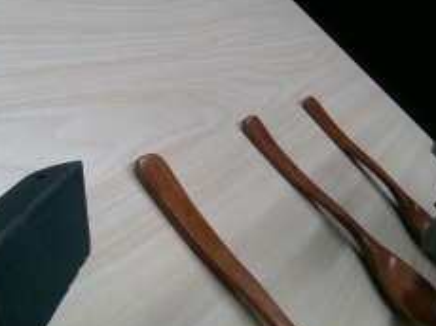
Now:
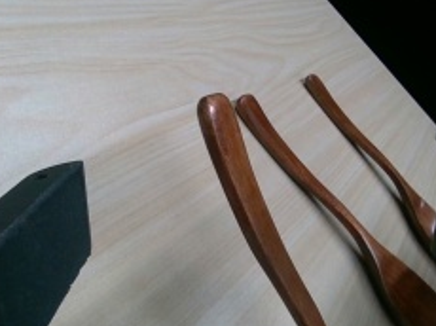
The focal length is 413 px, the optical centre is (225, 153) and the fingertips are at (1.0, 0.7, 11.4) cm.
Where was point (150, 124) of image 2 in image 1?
[170, 142]
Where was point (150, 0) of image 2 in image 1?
[164, 39]
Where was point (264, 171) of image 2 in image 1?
[269, 180]
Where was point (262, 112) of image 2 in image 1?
[266, 130]
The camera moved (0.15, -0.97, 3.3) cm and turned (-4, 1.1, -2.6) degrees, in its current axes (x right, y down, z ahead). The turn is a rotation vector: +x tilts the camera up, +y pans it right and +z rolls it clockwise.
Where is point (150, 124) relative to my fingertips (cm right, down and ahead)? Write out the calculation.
In image 1: (170, 142)
Lens distortion: small
With the camera's turn undone = (170, 142) rotated by (4, -1.1, 2.6) degrees = (163, 110)
Parallax in y = 110 - 124 = -14 px
Pixels from centre = 110 - 153 = -43 px
Depth = (focal length * move down - pixels from centre * move ahead) / parallax = (413 * (-0.97) - (-43) * 3.3) / (-14) = (-400.61 - (-141.9)) / (-14) = -258.71 / (-14) = 18.5 cm
Right of the camera = (x - centre x) * depth / focal length = (150 - 225) * 18.5 / 413 = -3.4 cm
Down from the camera = (y - centre y) * depth / focal length = (124 - 153) * 18.5 / 413 = -1.3 cm
Offset = (right, down, depth) - fingertips = (-3.4, -1.3, 18.5) - (1.0, 0.7, 11.4) = (-4.4, -2.0, 7.1) cm
Would closing now pinch that exact spot? no
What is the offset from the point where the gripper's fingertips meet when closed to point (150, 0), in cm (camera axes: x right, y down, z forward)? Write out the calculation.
In image 1: (164, 39)
Lens distortion: small, but the parallax is too slight for a reliable depth
Estimated depth: about 25.4 cm
Right of the camera = (x - centre x) * depth / focal length = (150 - 225) * 25.4 / 413 = -4.6 cm
Down from the camera = (y - centre y) * depth / focal length = (0 - 153) * 25.4 / 413 = -9.4 cm
Offset = (right, down, depth) - fingertips = (-4.6, -9.4, 25.4) - (1.0, 0.7, 11.4) = (-5.6, -10.1, 14.0) cm
Would closing now pinch that exact spot? no
